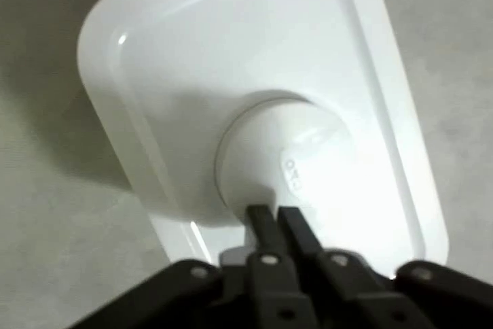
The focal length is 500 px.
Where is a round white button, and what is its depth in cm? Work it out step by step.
Location: (277, 140)
Edges: (216, 162), (355, 151)
Size in pixels = sqrt((355 - 216)**2 + (162 - 151)**2) = 139 px
Real size ~ 5.0 cm
Distance from the camera = focal length * real size / size in pixels = 500 * 5.0 / 139 = 18.0 cm
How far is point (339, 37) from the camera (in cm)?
18.0
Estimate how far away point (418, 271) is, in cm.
12.0
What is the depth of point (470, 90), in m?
0.359
